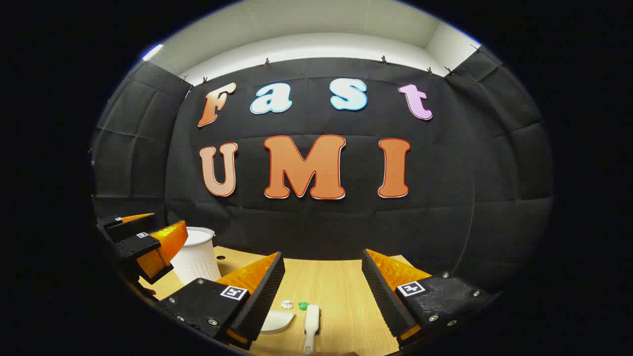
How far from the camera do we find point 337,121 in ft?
2.362

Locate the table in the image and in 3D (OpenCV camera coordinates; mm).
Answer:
(341, 292), at (89, 459, 443)

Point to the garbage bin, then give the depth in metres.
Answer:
(198, 257), 0.338 metres

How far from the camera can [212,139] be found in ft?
2.547

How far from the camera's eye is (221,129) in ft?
2.532

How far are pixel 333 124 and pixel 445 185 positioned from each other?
714 millimetres

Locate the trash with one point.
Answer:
[303, 306]

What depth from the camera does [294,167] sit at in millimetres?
723

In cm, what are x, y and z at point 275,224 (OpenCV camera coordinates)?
(-20.9, 24.3, 74.9)

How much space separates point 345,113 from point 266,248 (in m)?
0.897

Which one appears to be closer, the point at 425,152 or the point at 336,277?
the point at 336,277

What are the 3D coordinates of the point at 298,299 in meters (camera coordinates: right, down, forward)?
(-0.063, 0.464, 0.403)

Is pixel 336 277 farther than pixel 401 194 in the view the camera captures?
No

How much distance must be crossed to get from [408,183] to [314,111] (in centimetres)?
61.8

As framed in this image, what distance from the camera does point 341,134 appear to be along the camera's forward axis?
718mm

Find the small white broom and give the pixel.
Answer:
[312,324]

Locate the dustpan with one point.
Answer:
(277, 321)

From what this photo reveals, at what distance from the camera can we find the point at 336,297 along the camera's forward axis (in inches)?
16.24

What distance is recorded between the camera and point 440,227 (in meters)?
0.665

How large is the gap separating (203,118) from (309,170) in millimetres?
852

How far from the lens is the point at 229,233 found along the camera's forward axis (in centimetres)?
77.6
